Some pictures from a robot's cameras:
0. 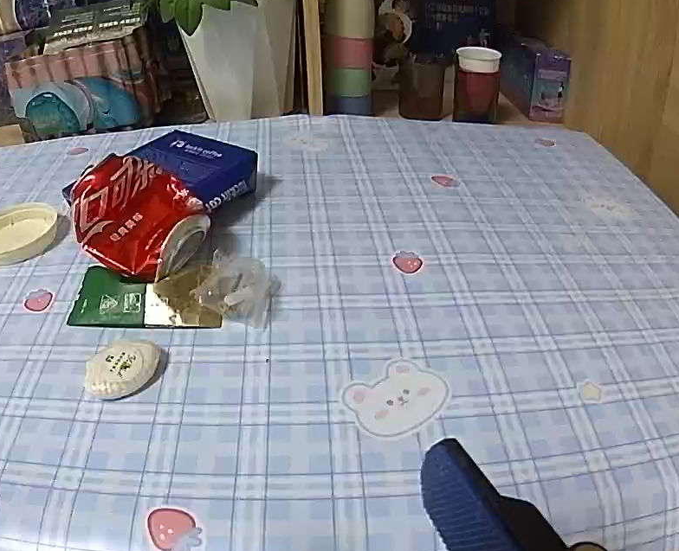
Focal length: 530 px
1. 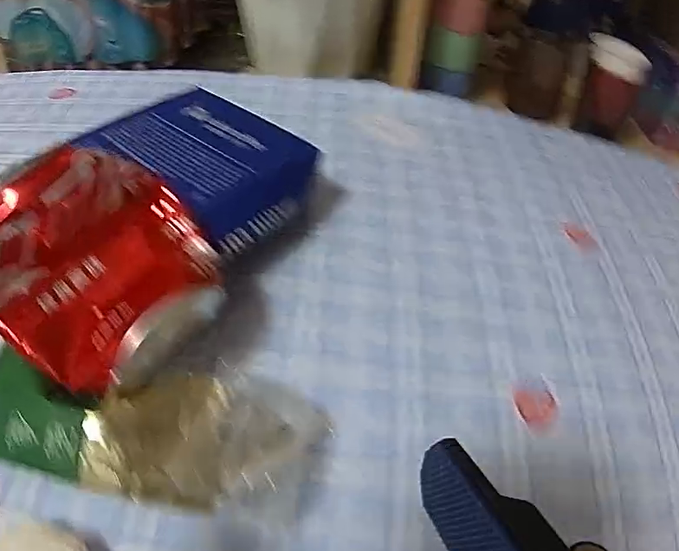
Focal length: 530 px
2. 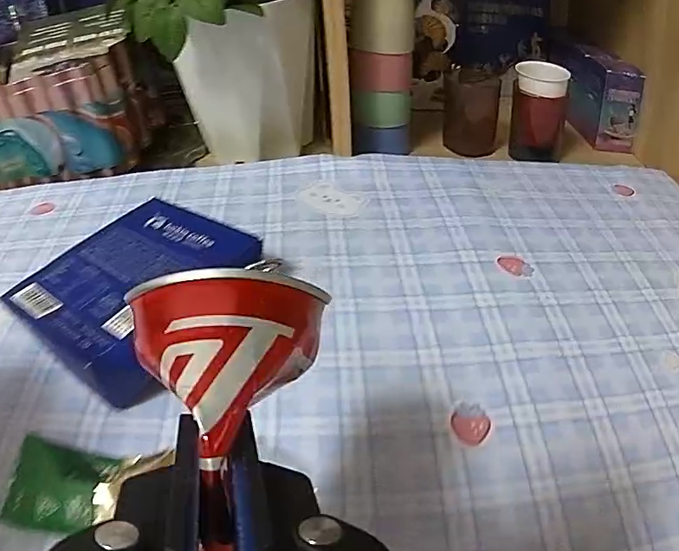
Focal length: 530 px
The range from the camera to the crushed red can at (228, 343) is 10.4 centimeters.
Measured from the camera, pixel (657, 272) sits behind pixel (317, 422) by 11.6 centimeters.
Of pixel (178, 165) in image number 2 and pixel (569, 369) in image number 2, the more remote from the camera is pixel (178, 165) in image number 2.
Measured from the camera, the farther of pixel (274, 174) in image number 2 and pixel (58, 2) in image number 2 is pixel (58, 2) in image number 2.
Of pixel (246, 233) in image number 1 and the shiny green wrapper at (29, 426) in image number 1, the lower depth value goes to the shiny green wrapper at (29, 426) in image number 1.
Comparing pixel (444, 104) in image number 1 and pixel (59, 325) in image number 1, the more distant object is pixel (444, 104) in image number 1.
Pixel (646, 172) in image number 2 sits 55.8 centimeters from the camera.
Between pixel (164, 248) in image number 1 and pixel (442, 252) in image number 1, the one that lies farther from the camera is pixel (442, 252) in image number 1.
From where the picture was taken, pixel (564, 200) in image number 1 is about 39.3 centimeters away.
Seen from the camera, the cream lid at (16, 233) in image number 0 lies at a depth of 45.4 centimeters.
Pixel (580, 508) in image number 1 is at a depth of 21.0 centimeters.
